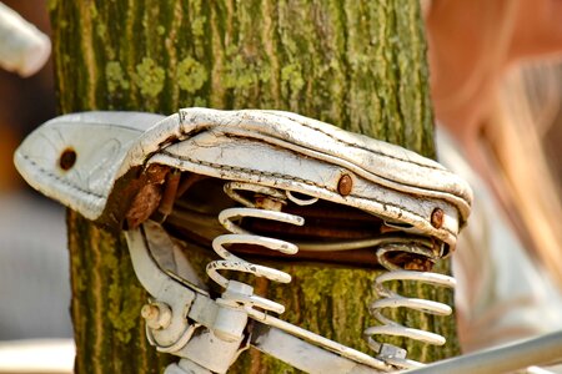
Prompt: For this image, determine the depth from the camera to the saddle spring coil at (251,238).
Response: 3.8 ft.

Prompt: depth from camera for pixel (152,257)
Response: 4.1 ft.

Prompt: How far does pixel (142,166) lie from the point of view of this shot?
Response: 3.9 ft.

